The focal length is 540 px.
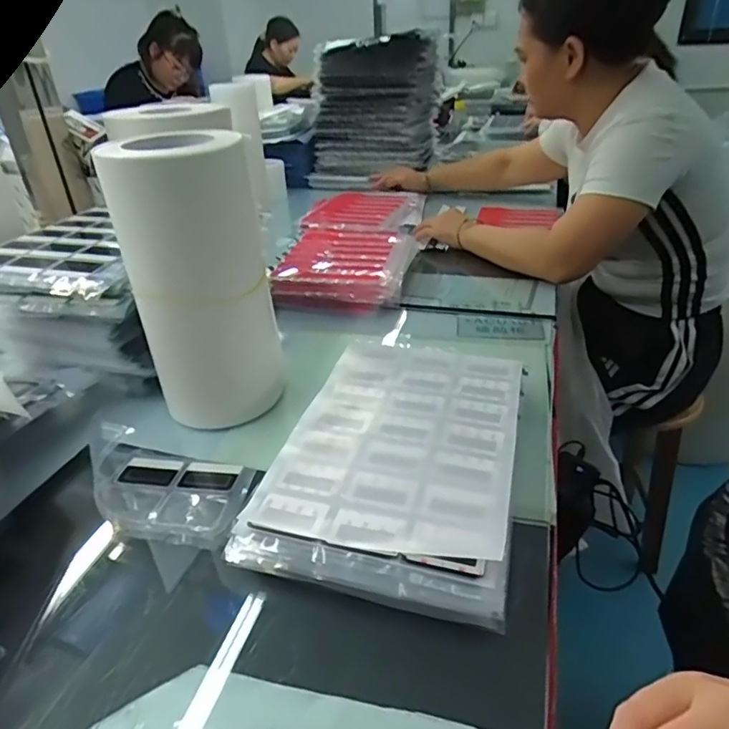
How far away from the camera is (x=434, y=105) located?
152.7cm

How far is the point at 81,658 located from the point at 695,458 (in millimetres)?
1784

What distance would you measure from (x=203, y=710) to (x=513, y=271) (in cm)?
76.5

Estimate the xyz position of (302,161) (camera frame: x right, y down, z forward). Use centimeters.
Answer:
(-16.5, -54.2, 145.1)

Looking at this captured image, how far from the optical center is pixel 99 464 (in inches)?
20.39

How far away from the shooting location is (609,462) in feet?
3.176

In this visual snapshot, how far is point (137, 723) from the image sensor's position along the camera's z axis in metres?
0.337

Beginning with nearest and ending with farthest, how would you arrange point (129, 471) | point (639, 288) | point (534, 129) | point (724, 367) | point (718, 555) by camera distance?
point (129, 471), point (718, 555), point (639, 288), point (724, 367), point (534, 129)

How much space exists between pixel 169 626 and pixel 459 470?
24.8cm

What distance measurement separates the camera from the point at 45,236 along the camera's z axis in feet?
2.176

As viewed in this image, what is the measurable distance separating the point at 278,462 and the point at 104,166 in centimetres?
29.4

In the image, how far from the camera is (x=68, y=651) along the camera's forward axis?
376mm

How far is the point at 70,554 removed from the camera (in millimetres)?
575

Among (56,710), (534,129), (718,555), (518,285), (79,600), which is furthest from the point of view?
(534,129)

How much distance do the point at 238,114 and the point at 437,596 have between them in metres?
1.106

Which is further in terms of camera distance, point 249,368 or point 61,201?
point 61,201

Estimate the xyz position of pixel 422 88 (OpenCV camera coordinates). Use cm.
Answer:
(14.8, -71.1, 139.8)

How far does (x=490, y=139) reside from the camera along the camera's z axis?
6.066ft

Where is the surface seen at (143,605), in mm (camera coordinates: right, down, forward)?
(-164, 179, 404)

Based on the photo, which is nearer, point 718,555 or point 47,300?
point 47,300

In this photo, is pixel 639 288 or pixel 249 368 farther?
pixel 639 288

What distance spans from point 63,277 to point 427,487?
0.419 m

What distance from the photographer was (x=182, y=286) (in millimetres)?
501
